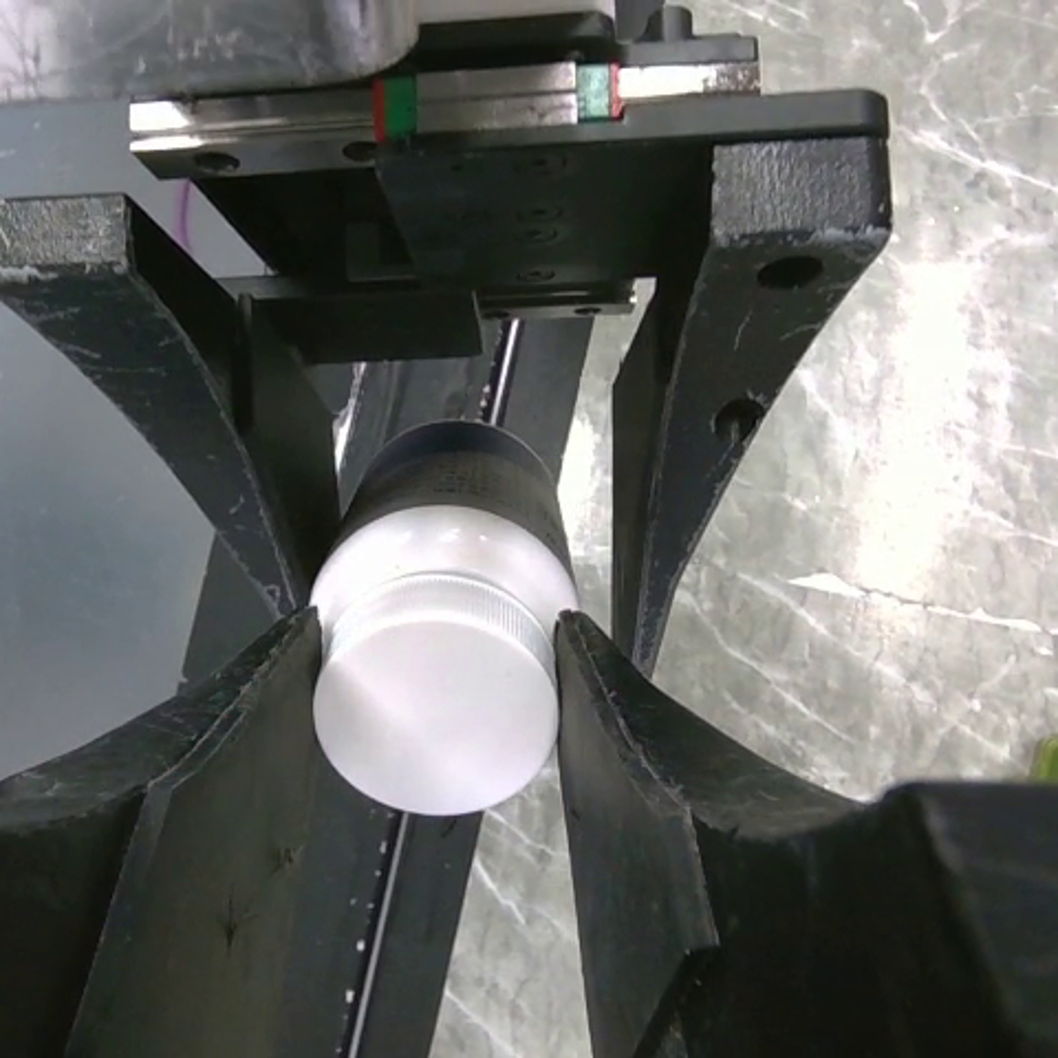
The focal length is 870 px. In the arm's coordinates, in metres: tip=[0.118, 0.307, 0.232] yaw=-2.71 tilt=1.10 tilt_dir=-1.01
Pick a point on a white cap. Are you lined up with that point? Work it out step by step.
White cap: at (437, 684)
Where the gripper would land if lowered straight down: (439, 631)
Error right in the picture ~ 0.004 m
Error up in the picture ~ -0.010 m
Picture right, in the arm's axes = (cos(yaw), sin(yaw)) = (cos(-2.71), sin(-2.71)) = (-0.908, -0.418)
Picture up, in the arm's axes = (-sin(yaw), cos(yaw)) = (0.418, -0.908)
Move = error right * picture right + error up * picture up = 0.004 * (-0.908, -0.418) + (-0.010) * (0.418, -0.908) = (-0.008, 0.007) m
New position = tip + move = (0.118, 0.307) + (-0.008, 0.007) = (0.110, 0.314) m
Distance to move = sqrt((-0.008)**2 + 0.007**2) = 0.011 m
Lined up (within 0.02 m)? 0.011 < 0.02, so yes
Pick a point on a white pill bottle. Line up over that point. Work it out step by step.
White pill bottle: at (441, 594)
Where the gripper would land if lowered straight down: (439, 631)
Error right in the picture ~ 0.005 m
Error up in the picture ~ 0.004 m
Picture right, in the arm's axes = (cos(yaw), sin(yaw)) = (cos(-2.71), sin(-2.71)) = (-0.908, -0.418)
Picture up, in the arm's axes = (-sin(yaw), cos(yaw)) = (0.418, -0.908)
Move = error right * picture right + error up * picture up = 0.005 * (-0.908, -0.418) + 0.004 * (0.418, -0.908) = (-0.003, -0.006) m
New position = tip + move = (0.118, 0.307) + (-0.003, -0.006) = (0.115, 0.301) m
Distance to move = sqrt((-0.003)**2 + (-0.006)**2) = 0.007 m
Lined up before moving (within 0.02 m)? 0.007 < 0.02, so yes
